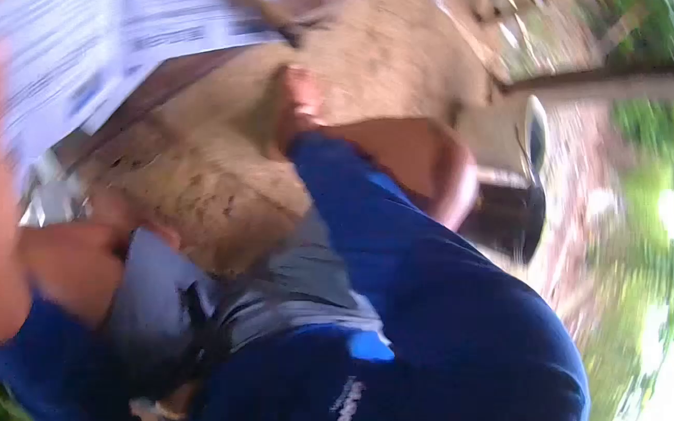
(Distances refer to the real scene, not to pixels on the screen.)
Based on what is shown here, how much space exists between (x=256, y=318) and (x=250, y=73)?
21.52 inches

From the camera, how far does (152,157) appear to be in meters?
0.57

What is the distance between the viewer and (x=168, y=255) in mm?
389

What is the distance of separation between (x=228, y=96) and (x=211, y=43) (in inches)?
9.47

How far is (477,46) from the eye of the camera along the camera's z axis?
1276mm

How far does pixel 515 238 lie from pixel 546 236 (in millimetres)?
1446

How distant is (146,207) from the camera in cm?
58.9

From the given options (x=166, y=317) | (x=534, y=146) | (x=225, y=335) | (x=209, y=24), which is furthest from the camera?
(x=534, y=146)

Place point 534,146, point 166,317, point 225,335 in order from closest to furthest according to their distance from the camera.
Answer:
point 166,317
point 225,335
point 534,146

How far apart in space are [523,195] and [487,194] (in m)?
0.13

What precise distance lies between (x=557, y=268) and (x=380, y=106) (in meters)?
2.65

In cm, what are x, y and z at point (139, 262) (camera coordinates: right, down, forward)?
(-22.8, 6.2, 31.8)

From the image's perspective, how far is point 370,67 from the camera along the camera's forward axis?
0.86 metres

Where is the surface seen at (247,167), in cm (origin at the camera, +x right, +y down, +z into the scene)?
(-20.7, -10.0, 71.7)

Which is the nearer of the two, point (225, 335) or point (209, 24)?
point (225, 335)

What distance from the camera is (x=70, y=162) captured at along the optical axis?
337 millimetres

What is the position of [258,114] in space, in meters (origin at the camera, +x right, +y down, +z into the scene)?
(-0.176, -0.224, 0.704)

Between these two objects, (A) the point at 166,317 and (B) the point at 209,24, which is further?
(B) the point at 209,24

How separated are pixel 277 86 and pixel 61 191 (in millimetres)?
539

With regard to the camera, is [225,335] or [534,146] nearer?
[225,335]

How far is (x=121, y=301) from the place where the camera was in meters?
0.26

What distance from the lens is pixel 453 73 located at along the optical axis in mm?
1144

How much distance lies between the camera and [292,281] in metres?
0.45
